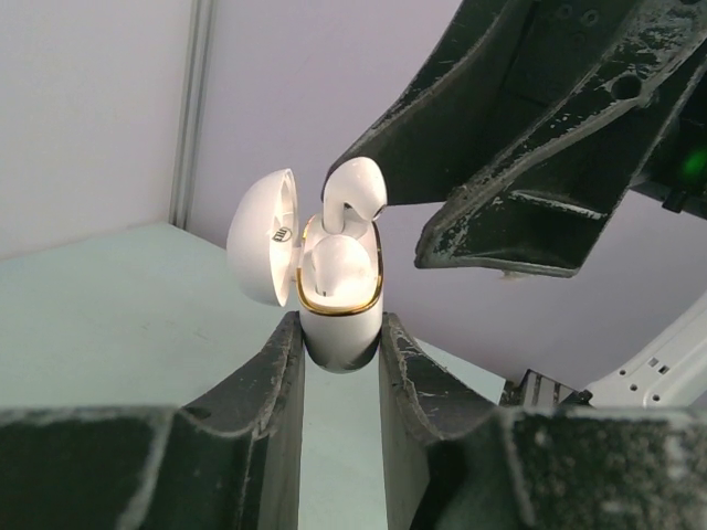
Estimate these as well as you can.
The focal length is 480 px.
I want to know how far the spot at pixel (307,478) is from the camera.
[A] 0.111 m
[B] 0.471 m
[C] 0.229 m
B
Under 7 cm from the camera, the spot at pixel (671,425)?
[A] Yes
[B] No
A
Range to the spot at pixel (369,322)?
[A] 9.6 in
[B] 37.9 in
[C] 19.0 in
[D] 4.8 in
D
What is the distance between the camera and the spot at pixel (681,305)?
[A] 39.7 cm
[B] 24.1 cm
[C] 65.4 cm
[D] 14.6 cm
C
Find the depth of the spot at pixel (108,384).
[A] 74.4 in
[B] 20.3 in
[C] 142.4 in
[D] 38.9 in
B
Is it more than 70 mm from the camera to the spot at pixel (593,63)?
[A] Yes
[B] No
A
